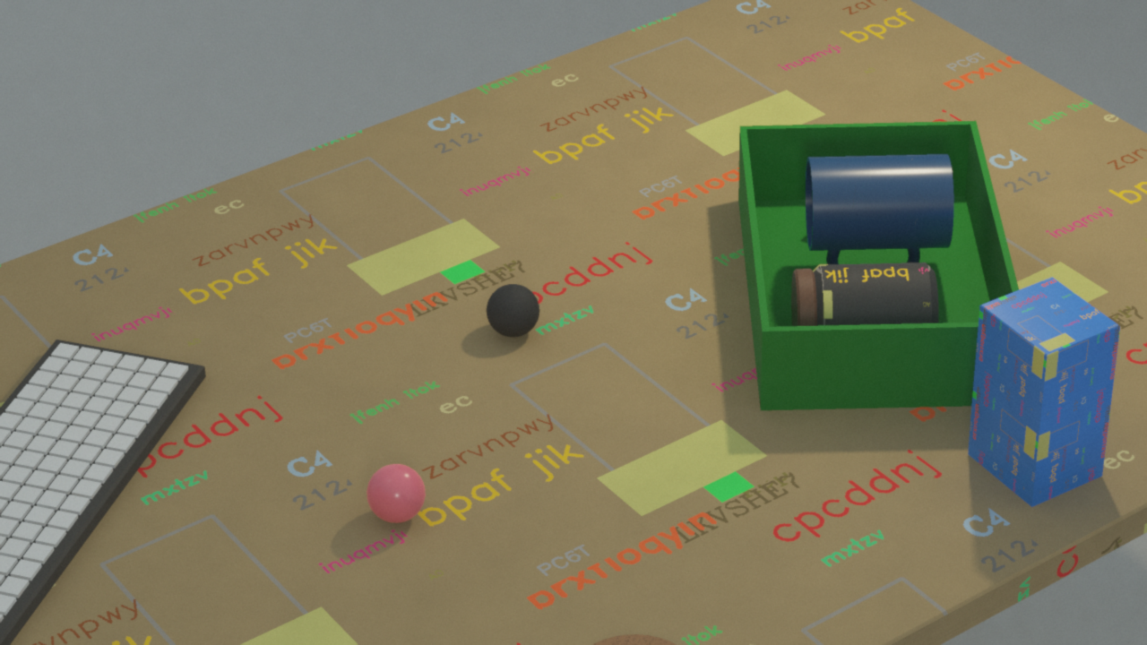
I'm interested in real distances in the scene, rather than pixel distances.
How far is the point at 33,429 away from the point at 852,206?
660 mm

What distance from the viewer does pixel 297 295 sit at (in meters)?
2.153

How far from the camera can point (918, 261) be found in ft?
6.966

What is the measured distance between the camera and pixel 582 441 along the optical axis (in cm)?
198.5

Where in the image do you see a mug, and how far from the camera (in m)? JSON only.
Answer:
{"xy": [879, 203], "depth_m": 2.072}

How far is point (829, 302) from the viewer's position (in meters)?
2.014

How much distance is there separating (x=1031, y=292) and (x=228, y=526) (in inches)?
23.96

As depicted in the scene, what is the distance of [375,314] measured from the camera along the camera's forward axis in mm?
2128

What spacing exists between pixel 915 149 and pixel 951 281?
139mm

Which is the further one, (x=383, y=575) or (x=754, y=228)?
(x=754, y=228)

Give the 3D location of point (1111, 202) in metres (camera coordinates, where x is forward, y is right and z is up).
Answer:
(2.240, 0.461, 0.103)

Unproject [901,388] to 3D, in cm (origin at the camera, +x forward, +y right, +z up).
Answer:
(199.9, 25.0, -5.0)

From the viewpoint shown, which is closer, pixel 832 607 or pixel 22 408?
pixel 832 607

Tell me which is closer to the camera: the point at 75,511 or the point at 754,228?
the point at 75,511

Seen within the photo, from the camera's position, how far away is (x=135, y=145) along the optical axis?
362.8cm

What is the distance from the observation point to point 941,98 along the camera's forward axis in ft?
7.835

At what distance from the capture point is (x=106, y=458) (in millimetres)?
1953

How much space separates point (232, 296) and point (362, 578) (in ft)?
1.245

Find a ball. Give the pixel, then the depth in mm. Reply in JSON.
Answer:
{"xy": [513, 310], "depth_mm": 2069}
